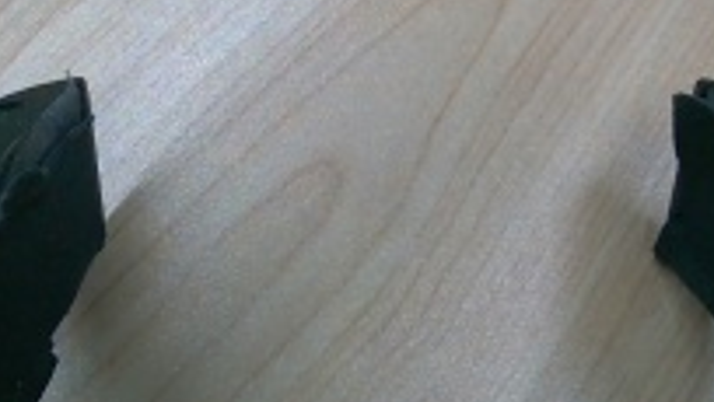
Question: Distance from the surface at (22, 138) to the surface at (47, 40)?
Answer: 1.8 inches

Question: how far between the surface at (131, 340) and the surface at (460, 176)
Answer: 1.9 inches

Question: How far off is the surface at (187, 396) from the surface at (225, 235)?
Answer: 0.8 inches

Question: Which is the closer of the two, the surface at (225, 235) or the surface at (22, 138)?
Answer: The surface at (22, 138)

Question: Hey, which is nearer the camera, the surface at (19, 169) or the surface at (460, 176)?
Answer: The surface at (19, 169)

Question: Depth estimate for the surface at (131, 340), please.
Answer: 3.8 inches

